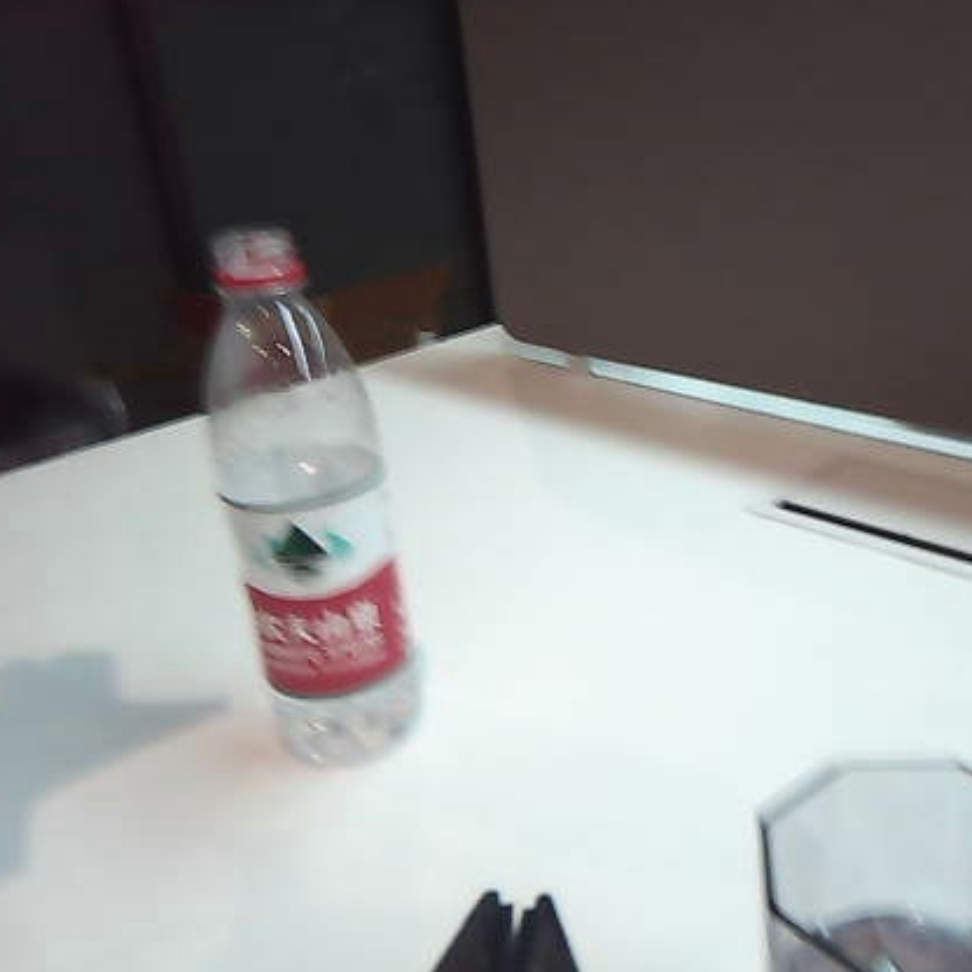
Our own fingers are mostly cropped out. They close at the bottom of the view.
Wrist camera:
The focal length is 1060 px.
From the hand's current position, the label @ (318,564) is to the left.
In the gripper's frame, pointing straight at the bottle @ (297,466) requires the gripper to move down.
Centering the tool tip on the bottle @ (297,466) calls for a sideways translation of 4.8 inches to the left.
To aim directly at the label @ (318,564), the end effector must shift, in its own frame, down.
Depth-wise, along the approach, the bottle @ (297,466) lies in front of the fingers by 11.8 inches.
